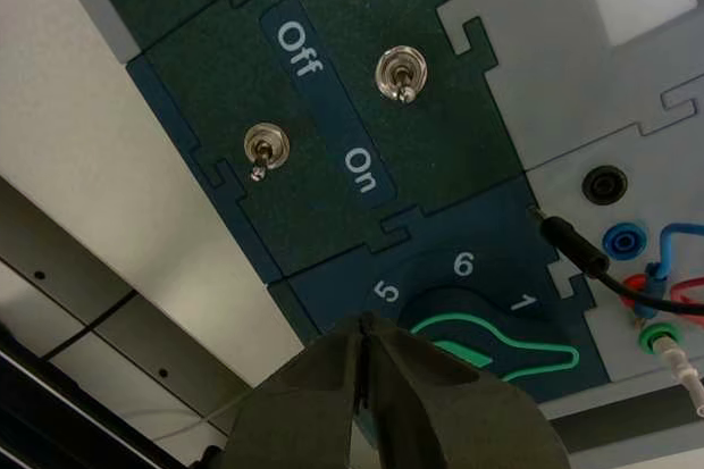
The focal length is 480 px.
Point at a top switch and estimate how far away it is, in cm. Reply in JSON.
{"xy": [400, 75], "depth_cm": 16.0}
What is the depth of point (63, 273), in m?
0.46
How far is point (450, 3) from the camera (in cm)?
15.0
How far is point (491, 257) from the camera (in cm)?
18.3
